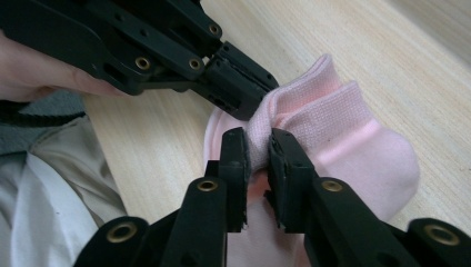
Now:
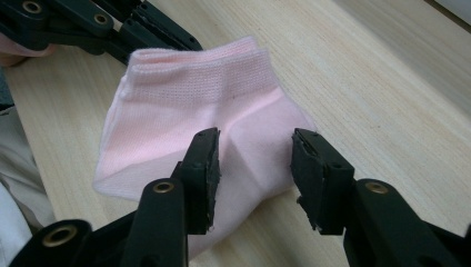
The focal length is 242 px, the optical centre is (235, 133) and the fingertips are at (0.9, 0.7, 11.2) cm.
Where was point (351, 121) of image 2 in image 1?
[437, 162]
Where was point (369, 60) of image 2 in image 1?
[457, 92]
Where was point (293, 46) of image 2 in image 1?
[369, 75]
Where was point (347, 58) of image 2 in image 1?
[430, 89]
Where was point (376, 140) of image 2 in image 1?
[467, 185]
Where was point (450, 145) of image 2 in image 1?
out of view
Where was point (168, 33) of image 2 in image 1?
[247, 73]
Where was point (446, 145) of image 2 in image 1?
out of view
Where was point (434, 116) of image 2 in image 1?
out of view
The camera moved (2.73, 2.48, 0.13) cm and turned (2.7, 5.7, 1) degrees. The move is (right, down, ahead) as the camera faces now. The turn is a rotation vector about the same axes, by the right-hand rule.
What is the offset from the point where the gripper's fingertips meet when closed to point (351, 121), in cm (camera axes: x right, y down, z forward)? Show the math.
Match in image 1: (437, 162)
Lens distortion: small
With the camera's turn undone = (437, 162) rotated by (-2.7, -5.7, -1) degrees = (401, 168)
Parallax in x = 401 - 351 = 50 px
Pixels from centre = 401 - 235 = 166 px
Depth = (focal length * move right - pixels from centre * move ahead) / parallax = (242 * 2.73 - 166 * 0.13) / 50 = (660.66 - 21.58) / 50 = 639.08 / 50 = 12.8 cm
Right of the camera = (x - centre x) * depth / focal length = (351 - 235) * 12.8 / 242 = 6.1 cm
Down from the camera = (y - centre y) * depth / focal length = (121 - 133) * 12.8 / 242 = -0.6 cm
From the fingertips = (right, down, depth) - fingertips = (6.1, -0.6, 12.8) - (0.9, 0.7, 11.2) = (5.2, -1.3, 1.6) cm
Between the fingers? no
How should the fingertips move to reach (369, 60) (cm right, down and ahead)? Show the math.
Match in image 1: (457, 92)
Lens distortion: small
With the camera's turn undone = (457, 92) rotated by (-2.7, -5.7, -1) degrees = (414, 103)
Parallax in x = 414 - 369 = 45 px
Pixels from centre = 414 - 235 = 179 px
Depth = (focal length * move right - pixels from centre * move ahead) / parallax = (242 * 2.73 - 179 * 0.13) / 45 = (660.66 - 23.27) / 45 = 637.39 / 45 = 14.2 cm
Right of the camera = (x - centre x) * depth / focal length = (369 - 235) * 14.2 / 242 = 7.9 cm
Down from the camera = (y - centre y) * depth / focal length = (60 - 133) * 14.2 / 242 = -4.3 cm
From the fingertips = (right, down, depth) - fingertips = (7.9, -4.3, 14.2) - (0.9, 0.7, 11.2) = (7.0, -5.0, 3.0) cm
Between the fingers? no
